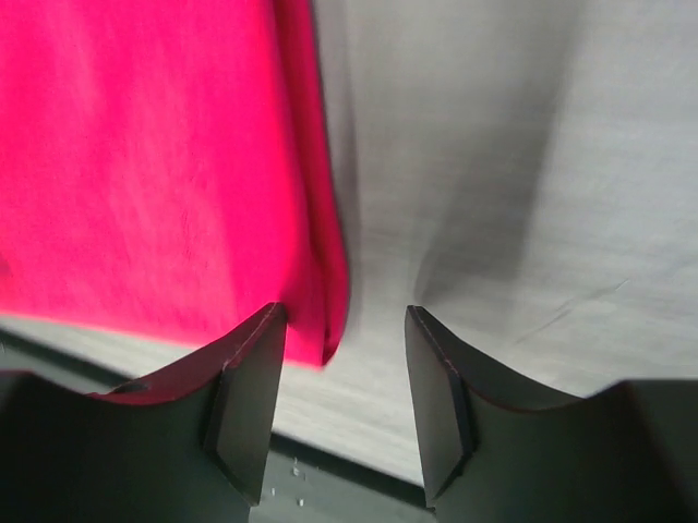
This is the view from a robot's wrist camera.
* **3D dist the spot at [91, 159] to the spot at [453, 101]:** 0.145 m
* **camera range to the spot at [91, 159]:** 0.173 m
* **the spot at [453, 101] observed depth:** 0.121 m
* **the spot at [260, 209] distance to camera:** 0.152 m
